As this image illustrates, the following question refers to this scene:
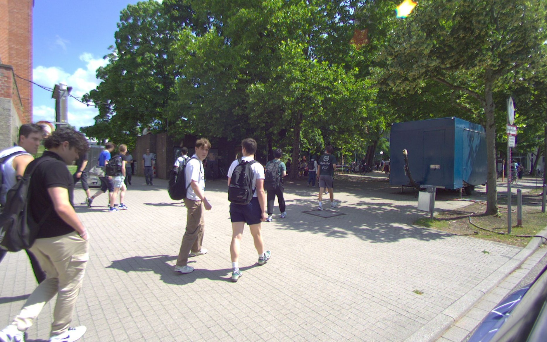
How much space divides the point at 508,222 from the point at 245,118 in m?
13.5

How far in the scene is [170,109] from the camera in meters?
19.0

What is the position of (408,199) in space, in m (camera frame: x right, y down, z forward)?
(5.02, 1.02, 10.93)

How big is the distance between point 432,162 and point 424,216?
4296 millimetres

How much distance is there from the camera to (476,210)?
873 cm

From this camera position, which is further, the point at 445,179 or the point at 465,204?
the point at 445,179

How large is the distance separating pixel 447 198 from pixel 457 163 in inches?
50.7

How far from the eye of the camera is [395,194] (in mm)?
12121

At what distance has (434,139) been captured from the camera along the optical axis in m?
11.3

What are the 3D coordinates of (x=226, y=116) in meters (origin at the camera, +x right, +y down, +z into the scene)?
(-2.90, -3.19, 17.60)

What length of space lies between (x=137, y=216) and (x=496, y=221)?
8914 millimetres

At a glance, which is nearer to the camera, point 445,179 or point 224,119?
point 445,179

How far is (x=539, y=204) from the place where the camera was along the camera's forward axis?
429 inches

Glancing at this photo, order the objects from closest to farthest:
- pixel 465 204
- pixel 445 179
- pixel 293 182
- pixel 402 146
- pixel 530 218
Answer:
pixel 530 218 < pixel 465 204 < pixel 445 179 < pixel 402 146 < pixel 293 182

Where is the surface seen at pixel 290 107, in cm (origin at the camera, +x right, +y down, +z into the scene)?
(76, -275, 1299)

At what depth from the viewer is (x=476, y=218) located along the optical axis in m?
7.57

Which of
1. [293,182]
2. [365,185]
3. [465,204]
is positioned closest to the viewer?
[465,204]

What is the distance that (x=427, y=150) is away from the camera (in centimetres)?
1149

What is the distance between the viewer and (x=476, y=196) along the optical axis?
12.0 meters

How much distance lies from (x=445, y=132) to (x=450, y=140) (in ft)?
1.09

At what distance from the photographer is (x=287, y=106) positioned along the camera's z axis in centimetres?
1301

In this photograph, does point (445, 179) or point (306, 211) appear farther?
point (445, 179)

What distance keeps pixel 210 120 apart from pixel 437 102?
1254 centimetres
